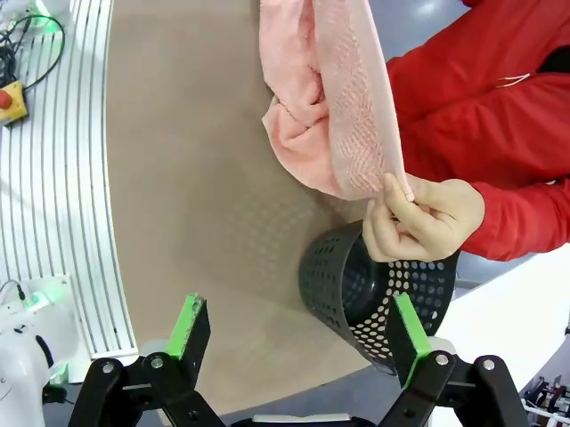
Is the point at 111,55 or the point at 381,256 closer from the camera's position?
the point at 381,256

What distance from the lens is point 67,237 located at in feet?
1.89

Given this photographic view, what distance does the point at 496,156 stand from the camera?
482 mm

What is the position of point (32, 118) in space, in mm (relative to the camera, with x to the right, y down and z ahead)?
(-581, -231, 547)

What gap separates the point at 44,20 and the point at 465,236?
0.97m

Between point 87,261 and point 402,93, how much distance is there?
78.0 centimetres

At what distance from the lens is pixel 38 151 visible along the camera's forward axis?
0.55 metres

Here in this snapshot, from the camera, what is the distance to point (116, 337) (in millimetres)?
603

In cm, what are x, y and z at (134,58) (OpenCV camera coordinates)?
(-28.8, -30.7, 51.2)

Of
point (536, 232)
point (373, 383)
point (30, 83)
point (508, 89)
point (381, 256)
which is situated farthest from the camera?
point (373, 383)

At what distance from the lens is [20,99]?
0.49 metres

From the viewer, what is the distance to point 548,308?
1053 mm

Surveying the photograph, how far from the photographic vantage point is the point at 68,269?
1.876ft

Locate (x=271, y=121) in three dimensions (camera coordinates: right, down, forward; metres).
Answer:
(-0.028, -0.181, 0.576)

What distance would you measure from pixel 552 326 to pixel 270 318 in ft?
4.65

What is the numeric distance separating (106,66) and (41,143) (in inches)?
9.71

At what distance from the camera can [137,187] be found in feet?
1.68

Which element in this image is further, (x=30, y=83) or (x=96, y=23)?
(x=96, y=23)

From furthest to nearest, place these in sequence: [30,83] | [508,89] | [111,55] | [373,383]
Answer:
[373,383] > [30,83] > [111,55] > [508,89]

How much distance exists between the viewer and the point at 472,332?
826mm

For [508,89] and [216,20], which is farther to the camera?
[216,20]

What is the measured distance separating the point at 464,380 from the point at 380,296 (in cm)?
58.7

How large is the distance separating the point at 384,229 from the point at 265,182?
345mm
